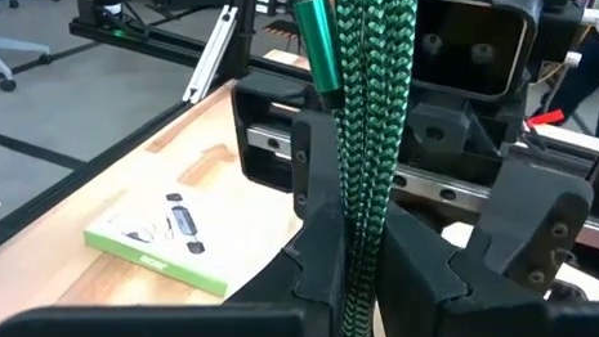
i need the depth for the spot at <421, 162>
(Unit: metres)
0.169 metres

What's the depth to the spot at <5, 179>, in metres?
1.618 metres

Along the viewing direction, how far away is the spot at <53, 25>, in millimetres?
2977 millimetres

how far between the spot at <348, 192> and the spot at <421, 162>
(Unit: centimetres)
8.7 centimetres

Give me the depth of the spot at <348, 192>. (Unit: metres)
0.092 metres

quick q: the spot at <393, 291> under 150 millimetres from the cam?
yes

